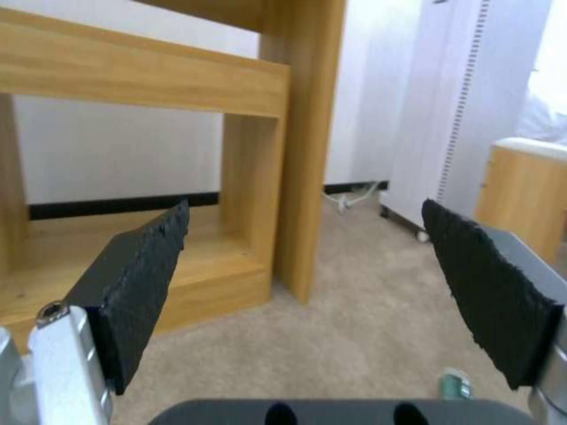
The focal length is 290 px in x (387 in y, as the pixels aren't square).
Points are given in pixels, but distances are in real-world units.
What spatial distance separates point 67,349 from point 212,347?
68.8 cm

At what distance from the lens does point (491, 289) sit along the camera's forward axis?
0.288ft

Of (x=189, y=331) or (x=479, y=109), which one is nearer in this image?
(x=189, y=331)

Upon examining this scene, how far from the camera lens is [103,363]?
7.6cm

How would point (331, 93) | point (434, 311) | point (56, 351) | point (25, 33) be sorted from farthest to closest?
point (434, 311) > point (331, 93) > point (25, 33) > point (56, 351)

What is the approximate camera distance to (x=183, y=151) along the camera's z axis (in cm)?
122.9

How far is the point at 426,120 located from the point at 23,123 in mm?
1568

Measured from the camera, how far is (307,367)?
68.9 cm

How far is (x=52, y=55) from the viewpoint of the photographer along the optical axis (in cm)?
45.2

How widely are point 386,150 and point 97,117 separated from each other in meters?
1.599

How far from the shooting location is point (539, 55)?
1.214m

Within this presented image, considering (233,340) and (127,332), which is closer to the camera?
(127,332)

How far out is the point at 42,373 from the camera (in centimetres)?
6.1

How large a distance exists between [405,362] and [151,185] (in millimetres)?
1042

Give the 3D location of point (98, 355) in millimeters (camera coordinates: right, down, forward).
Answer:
(-48, 28, 74)

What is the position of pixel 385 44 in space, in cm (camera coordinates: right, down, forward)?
(58.5, -71.4, 166.7)

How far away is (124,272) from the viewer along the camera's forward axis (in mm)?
82

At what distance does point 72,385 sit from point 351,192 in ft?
6.088

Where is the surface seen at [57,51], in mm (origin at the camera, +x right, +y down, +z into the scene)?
(-357, -186, 454)

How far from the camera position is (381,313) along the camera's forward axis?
35.14 inches

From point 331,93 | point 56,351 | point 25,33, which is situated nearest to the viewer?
point 56,351

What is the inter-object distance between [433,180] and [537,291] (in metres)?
1.413

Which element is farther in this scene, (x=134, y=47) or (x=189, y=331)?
(x=189, y=331)
